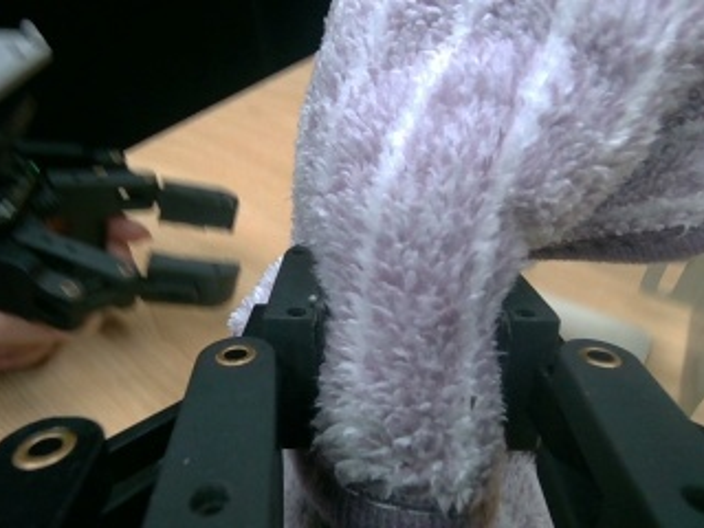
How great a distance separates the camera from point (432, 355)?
7.9cm

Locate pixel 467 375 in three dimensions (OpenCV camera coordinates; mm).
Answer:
(19, 18, 79)

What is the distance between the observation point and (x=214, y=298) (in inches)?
8.50

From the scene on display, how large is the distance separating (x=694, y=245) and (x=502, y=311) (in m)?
0.04

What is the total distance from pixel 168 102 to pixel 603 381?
4.229 ft

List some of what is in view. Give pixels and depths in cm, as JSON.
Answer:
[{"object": "fluffy lilac-and-white striped sock", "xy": [502, 188], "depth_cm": 7.8}]

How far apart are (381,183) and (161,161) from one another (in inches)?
15.33

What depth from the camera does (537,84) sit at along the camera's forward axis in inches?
3.02

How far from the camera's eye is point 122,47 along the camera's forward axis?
1050mm

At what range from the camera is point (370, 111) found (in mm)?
84

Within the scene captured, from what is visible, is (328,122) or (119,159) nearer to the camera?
(328,122)

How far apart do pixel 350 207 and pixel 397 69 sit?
1.00 inches

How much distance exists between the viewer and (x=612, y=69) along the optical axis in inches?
2.99

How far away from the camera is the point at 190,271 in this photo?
0.20 metres

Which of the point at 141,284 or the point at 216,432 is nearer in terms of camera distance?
the point at 216,432

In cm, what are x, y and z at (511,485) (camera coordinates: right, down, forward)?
(2.8, 3.9, 8.4)

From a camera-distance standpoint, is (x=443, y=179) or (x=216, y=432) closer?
(x=216, y=432)

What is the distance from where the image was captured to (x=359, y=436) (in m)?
0.08
